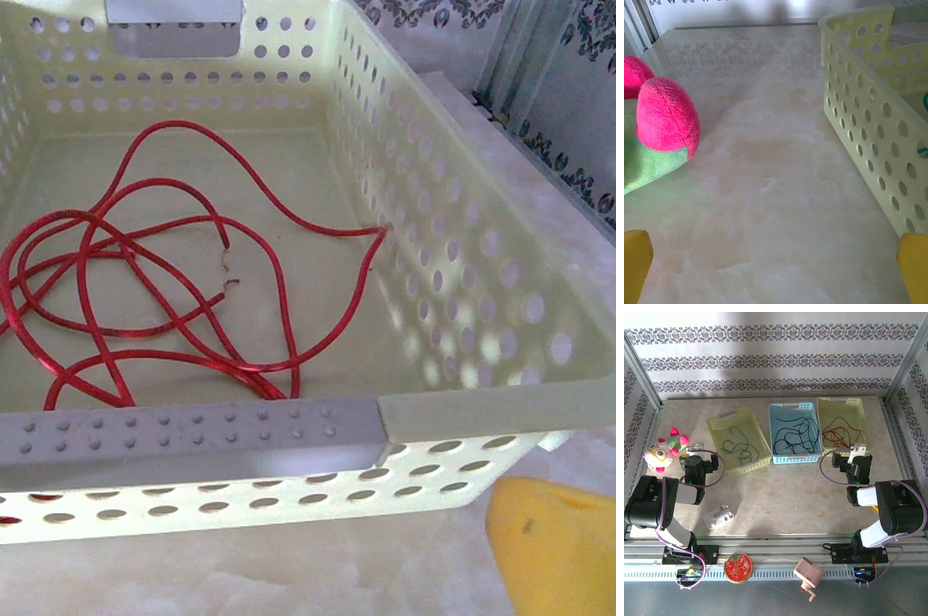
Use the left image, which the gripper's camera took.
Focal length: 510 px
distance left right from fingers to the basket at (175, 437), in inches?
Answer:
0.5 inches to the left
Given the gripper's current pointing direction, how far ahead of the fingertips is the basket at (175, 437), in inches?
Answer:
0.6 inches
